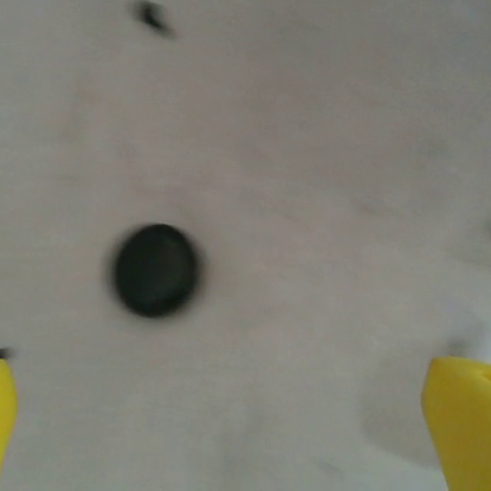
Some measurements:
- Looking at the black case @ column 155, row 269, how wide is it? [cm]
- Roughly 4.5 cm.
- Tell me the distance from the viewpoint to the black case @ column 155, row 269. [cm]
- I'd say 23.1 cm.
